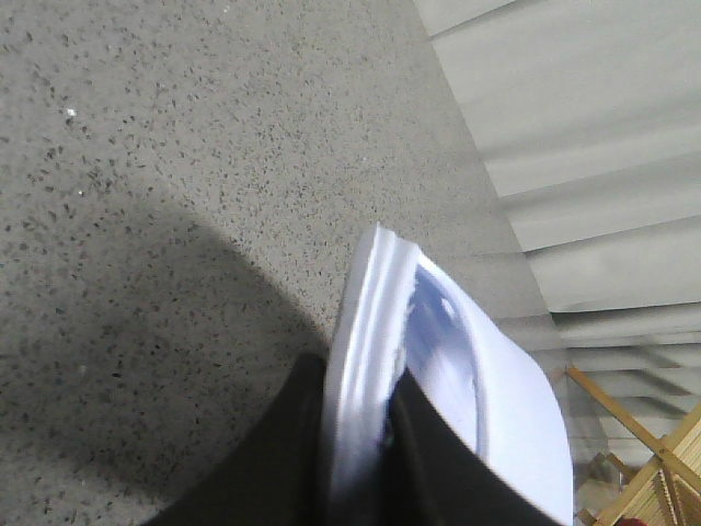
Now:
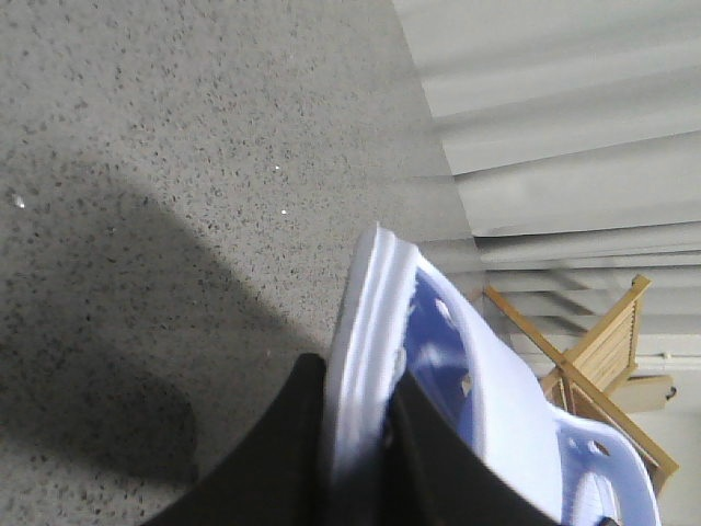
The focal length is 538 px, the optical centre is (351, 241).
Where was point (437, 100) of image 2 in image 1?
[502, 180]
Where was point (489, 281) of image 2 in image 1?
[571, 359]
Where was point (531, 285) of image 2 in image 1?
[618, 363]
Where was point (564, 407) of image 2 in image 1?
[667, 499]
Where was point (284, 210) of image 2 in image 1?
hidden
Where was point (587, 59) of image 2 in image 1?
[654, 134]
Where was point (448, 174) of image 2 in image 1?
[519, 251]
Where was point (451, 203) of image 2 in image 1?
[524, 279]
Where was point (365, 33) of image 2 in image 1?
[429, 126]
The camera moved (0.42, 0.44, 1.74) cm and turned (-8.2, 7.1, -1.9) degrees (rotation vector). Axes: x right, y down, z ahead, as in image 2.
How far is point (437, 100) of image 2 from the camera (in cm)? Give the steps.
Match in image 1: (502, 180)
Lens distortion: small
Corrected for the turn = (502, 180) rotated by (8.2, -7.1, 1.9) degrees = (438, 107)
Disparity in y = 107 - 100 = 7 px, too small to triangulate
Depth by eye ≈ 68.9 cm
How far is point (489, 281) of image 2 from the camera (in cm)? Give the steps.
Match in image 1: (571, 359)
Lens distortion: small
Corrected for the turn = (571, 359) rotated by (8.2, -7.1, 1.9) degrees = (490, 283)
Disparity in y = 283 - 281 = 2 px, too small to triangulate
Depth by eye ≈ 108.5 cm
